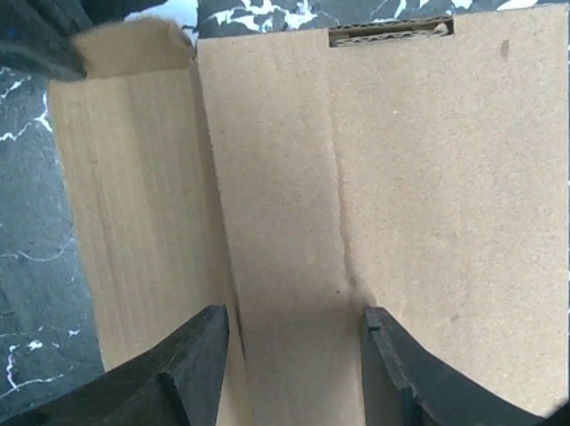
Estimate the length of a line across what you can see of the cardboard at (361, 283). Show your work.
Real size: about 14.6 cm
Endpoints: (92, 294), (565, 275)
Size in pixels = sqrt((565 - 92)^2 + (294 - 275)^2) = 473 px
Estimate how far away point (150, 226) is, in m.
0.183
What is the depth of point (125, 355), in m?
0.193
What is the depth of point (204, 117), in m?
0.135
